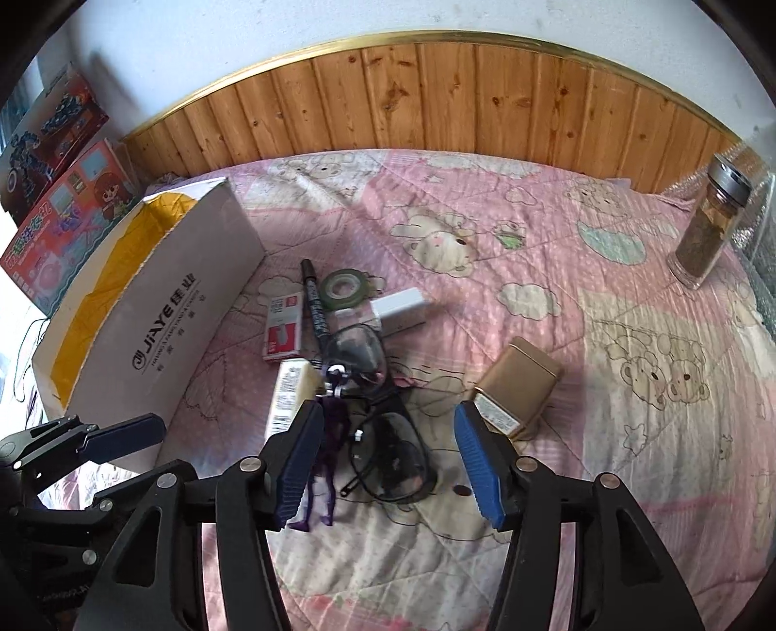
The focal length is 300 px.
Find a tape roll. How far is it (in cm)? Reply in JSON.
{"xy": [343, 288], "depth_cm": 29.4}
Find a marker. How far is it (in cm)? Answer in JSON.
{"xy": [321, 331], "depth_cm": 26.1}
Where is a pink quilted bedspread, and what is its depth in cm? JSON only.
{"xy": [508, 250], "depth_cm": 30.3}
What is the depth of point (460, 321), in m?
0.260
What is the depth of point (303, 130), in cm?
47.7
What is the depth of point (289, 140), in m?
0.496
